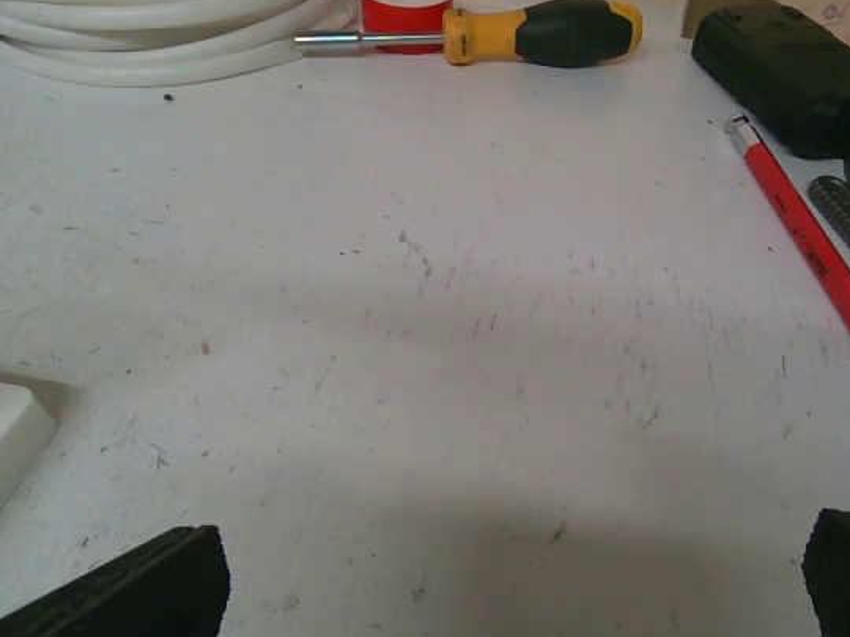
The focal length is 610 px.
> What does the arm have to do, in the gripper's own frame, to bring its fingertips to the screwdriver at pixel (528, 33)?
0.9 cm right; 7.2 cm up; 28.9 cm forward
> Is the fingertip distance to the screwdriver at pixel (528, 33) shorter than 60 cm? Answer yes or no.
Yes
